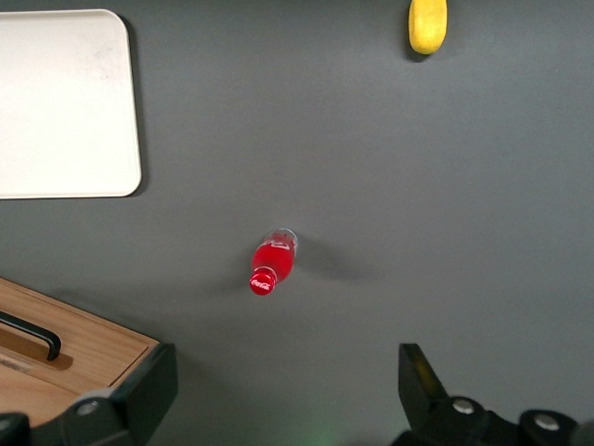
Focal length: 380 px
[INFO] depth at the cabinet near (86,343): 22.4 in
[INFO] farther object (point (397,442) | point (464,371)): Point (464,371)
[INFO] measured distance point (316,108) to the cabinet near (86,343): 19.3 in
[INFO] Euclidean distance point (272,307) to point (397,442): 21.8 in
